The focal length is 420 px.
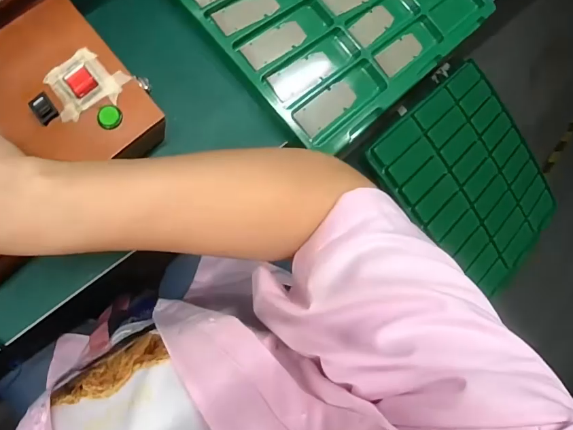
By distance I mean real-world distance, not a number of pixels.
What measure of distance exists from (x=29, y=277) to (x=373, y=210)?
27.7 cm

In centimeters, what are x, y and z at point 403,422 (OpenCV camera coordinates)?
(5.3, 9.1, 16.2)

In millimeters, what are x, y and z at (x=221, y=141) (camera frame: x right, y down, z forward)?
(-58, -66, 365)

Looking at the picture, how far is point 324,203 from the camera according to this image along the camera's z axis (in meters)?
0.263

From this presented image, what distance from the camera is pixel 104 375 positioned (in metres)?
0.232

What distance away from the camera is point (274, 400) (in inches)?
7.86

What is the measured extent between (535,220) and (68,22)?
931 millimetres

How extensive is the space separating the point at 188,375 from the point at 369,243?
124 mm

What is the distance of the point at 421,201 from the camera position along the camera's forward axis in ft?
2.383

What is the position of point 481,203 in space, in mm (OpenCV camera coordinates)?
(394, -19, 773)

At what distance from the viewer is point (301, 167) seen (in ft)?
0.866

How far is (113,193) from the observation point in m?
0.207

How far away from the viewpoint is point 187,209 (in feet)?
0.737

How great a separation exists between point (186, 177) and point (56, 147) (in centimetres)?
11.1

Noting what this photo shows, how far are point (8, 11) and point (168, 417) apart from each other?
0.309 meters

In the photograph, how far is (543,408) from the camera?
13.6cm

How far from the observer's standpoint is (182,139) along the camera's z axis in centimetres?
36.1
